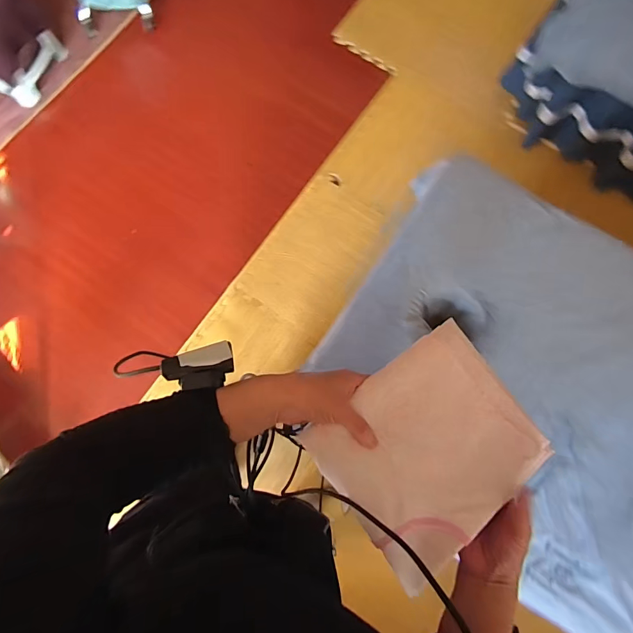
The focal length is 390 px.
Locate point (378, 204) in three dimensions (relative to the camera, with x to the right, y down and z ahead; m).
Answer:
(0.238, -0.430, 1.515)

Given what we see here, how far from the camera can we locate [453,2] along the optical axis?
154.1cm

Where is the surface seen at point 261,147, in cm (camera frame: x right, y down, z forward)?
(-19.7, -60.9, 141.5)

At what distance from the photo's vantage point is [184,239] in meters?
1.423

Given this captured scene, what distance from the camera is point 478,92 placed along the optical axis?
57.88 inches

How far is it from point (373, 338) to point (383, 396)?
1.137 feet

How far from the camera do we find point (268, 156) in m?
1.431

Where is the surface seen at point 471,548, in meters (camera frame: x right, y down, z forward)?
(0.177, 0.264, 0.448)

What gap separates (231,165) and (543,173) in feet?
3.941

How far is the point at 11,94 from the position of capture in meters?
1.462

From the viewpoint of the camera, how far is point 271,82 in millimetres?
1365

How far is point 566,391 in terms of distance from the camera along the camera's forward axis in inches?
29.24

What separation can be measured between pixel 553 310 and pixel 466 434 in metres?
0.473

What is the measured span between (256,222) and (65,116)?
0.828 meters

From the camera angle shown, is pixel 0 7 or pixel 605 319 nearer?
pixel 605 319

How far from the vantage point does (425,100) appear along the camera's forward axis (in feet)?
5.055

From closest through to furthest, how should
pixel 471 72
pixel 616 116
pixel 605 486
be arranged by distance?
pixel 605 486 → pixel 616 116 → pixel 471 72

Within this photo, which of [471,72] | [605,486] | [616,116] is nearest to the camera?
[605,486]

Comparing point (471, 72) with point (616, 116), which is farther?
point (471, 72)

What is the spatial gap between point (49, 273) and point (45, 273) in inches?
0.54

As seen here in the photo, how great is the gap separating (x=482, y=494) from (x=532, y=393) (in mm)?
386

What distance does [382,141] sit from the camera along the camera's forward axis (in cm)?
156.7
